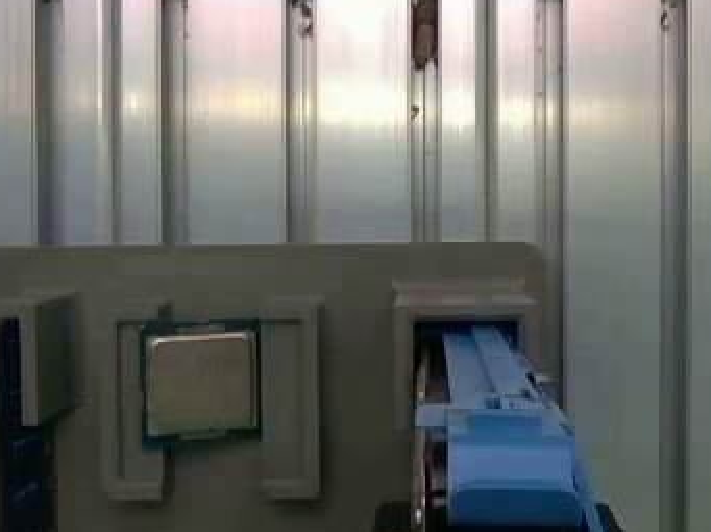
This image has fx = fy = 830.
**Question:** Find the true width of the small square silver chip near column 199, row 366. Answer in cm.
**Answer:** 3.2 cm

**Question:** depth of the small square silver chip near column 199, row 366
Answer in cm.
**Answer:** 24.7 cm

